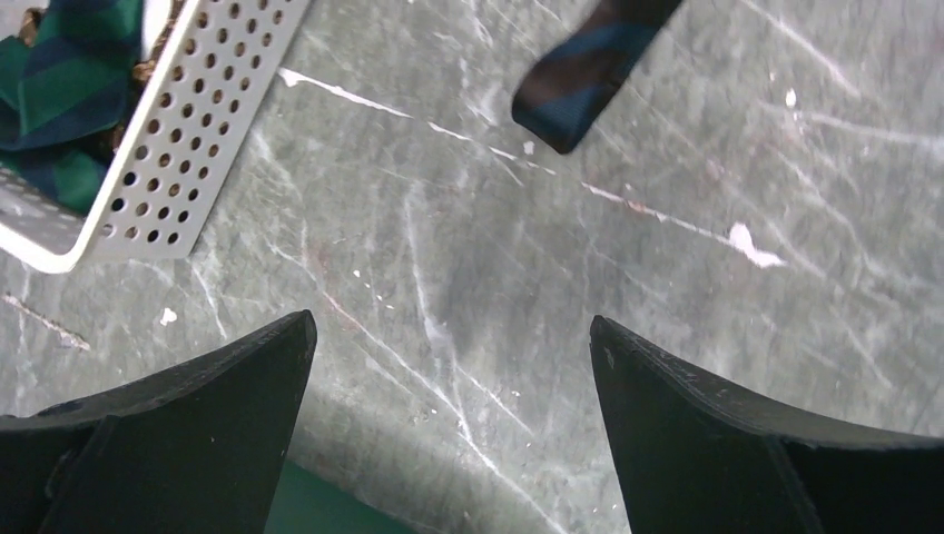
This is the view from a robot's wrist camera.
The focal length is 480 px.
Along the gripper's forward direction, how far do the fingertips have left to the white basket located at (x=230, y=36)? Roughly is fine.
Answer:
Around 7 inches
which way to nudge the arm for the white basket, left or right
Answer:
Left
